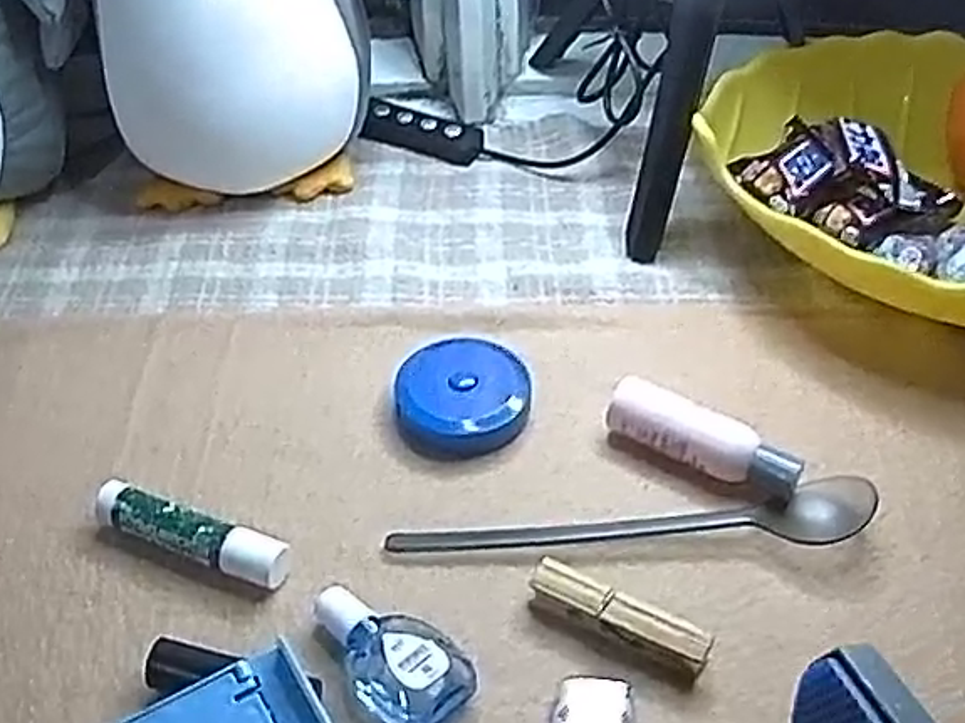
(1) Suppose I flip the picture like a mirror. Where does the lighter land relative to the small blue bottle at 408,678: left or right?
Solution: left
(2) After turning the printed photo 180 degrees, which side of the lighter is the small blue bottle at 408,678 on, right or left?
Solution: right
